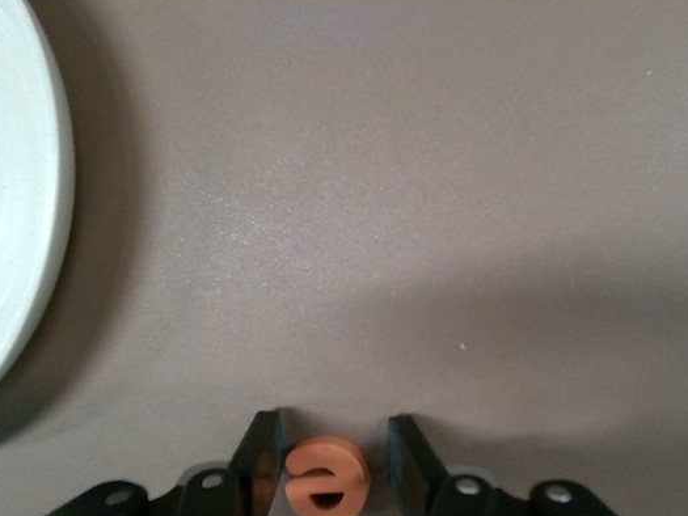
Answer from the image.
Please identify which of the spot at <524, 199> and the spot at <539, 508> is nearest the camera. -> The spot at <539, 508> is in front.
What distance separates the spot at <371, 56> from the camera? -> Roughly 16.0 cm.
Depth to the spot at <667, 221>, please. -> 14.0 cm, roughly.
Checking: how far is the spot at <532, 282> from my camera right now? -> Close to 14.8 cm.
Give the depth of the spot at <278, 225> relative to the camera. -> Depth: 16.5 cm.
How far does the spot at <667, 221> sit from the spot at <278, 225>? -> It comes to 11.7 cm.
